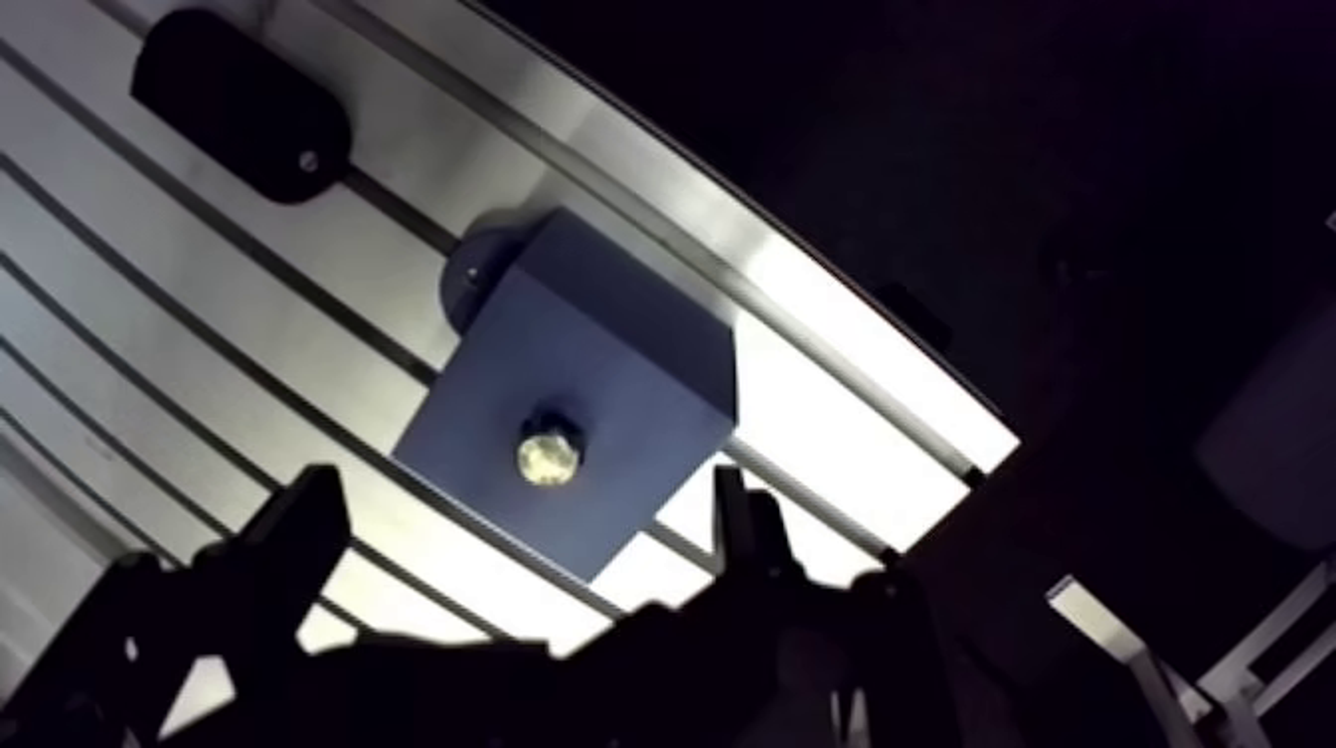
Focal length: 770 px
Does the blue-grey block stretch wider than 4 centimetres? Yes.
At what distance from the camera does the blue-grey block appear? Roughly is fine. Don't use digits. Twenty centimetres.
